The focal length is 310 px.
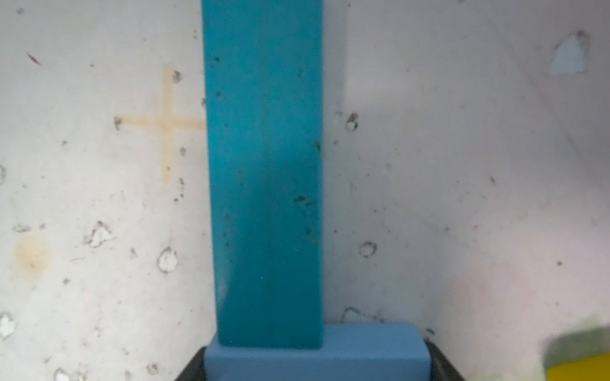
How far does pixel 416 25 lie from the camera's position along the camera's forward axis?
8.1cm

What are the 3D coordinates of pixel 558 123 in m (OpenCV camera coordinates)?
(0.069, -0.017, 0.083)

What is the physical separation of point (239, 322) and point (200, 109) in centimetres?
5.7

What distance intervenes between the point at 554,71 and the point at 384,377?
3.42 inches

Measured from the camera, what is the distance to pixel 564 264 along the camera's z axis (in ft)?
0.292

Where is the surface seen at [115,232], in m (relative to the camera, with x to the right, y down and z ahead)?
(-0.061, 0.013, 0.099)

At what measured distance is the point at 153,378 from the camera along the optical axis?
0.350ft

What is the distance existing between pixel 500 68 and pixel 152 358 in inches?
5.31

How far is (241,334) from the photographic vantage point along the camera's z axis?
8.3 centimetres

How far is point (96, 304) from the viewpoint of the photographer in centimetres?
10.4

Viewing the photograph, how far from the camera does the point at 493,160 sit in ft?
0.282

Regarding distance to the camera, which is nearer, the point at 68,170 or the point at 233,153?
the point at 233,153

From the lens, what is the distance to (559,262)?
89 millimetres

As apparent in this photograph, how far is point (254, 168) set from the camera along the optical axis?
0.076m

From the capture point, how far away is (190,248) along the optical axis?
98mm

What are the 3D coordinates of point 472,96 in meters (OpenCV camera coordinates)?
(0.046, -0.024, 0.084)

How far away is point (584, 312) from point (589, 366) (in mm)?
14

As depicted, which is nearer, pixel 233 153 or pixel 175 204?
pixel 233 153

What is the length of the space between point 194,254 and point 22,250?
5.9 cm

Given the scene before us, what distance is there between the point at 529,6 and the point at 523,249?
6.1 centimetres
